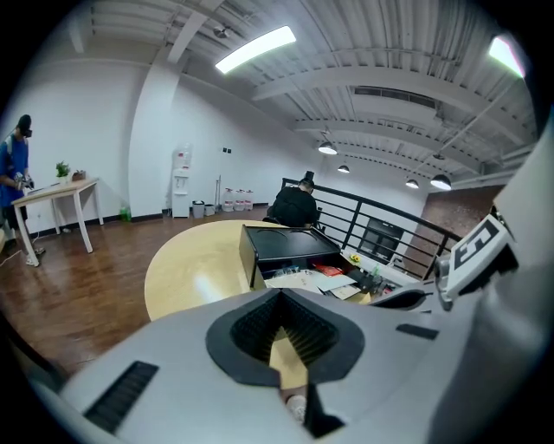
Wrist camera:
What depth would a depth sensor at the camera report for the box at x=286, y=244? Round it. about 1 foot
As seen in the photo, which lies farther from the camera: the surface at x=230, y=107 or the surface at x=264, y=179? the surface at x=264, y=179
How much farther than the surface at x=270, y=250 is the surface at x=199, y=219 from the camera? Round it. about 6 feet
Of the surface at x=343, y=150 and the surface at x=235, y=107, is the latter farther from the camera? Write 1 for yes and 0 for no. 0
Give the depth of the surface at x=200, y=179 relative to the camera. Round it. about 8 feet
